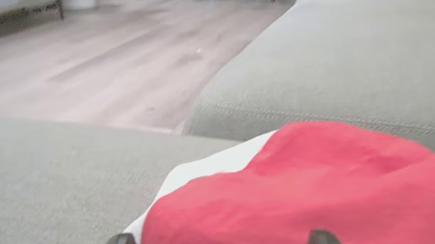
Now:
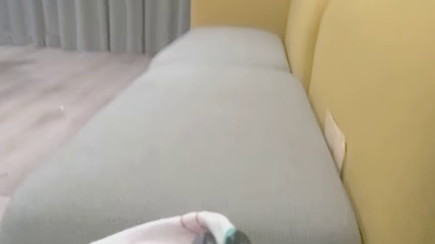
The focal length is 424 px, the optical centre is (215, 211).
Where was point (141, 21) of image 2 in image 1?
out of view
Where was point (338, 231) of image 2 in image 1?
out of view
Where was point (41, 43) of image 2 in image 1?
out of view
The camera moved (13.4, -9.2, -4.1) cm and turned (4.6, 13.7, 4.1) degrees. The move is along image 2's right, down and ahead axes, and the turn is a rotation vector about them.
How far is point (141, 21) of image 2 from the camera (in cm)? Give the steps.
Match in image 1: out of view, so can't triangulate
Depth by eye ≈ 354.2 cm
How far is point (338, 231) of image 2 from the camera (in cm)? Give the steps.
Match in image 1: out of view, so can't triangulate
Depth by eye ≈ 62.8 cm
